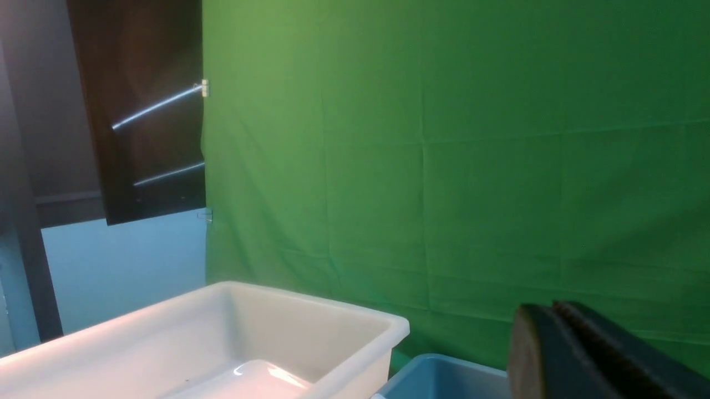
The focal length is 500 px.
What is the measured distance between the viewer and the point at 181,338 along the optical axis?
84.6cm

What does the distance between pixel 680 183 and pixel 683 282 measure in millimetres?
109

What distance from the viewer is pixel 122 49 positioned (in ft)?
3.388

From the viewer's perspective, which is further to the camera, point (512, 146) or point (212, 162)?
point (212, 162)

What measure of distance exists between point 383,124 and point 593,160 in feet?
0.959

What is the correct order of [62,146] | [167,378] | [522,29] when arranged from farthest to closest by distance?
[62,146] → [167,378] → [522,29]

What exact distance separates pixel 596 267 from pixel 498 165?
17.0 cm

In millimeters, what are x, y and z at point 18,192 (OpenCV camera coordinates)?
(-1061, -51, 1542)

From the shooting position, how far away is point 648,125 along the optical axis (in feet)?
1.802

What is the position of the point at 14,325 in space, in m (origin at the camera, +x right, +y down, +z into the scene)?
(-1.112, 0.371, 1.594)

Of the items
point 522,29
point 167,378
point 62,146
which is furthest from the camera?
point 62,146

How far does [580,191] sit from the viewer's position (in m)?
0.600

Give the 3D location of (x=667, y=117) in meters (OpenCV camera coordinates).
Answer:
(0.321, -0.097, 0.538)

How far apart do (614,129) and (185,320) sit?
0.706 metres

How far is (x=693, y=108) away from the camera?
0.524m

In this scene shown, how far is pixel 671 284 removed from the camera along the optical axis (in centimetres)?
56.2

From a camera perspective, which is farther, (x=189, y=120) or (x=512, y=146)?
(x=189, y=120)

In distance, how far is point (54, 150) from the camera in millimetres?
1693

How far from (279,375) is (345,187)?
0.352m

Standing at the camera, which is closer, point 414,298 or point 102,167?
point 414,298

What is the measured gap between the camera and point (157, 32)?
106.5 centimetres

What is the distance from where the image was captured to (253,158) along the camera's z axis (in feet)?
2.983

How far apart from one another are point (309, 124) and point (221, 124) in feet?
0.709
